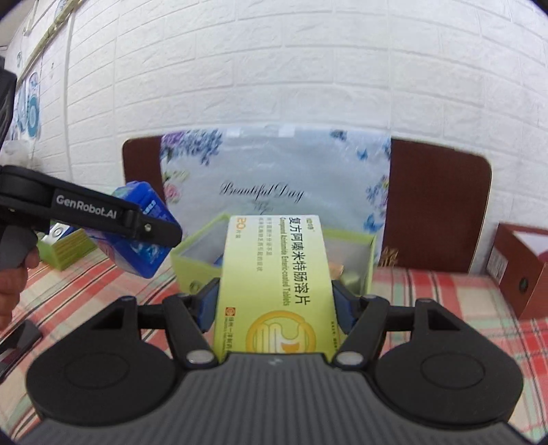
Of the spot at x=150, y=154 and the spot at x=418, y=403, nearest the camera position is the spot at x=418, y=403.
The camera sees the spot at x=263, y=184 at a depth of 0.478 meters.
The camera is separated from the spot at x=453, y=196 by 0.373 meters.
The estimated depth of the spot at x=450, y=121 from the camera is 0.348 meters.
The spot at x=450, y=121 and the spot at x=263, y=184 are 0.376 meters apart.
